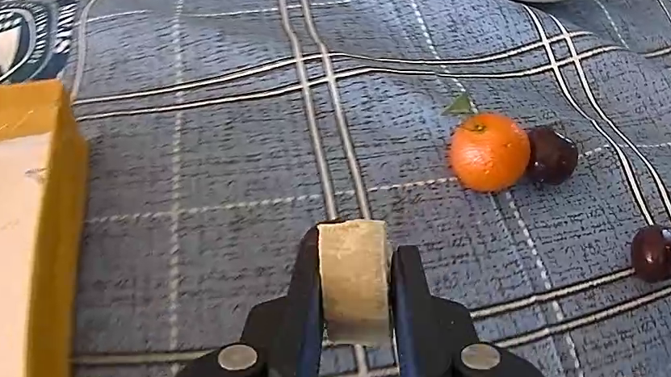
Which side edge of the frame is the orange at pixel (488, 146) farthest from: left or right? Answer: left
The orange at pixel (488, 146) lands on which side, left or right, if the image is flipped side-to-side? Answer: left
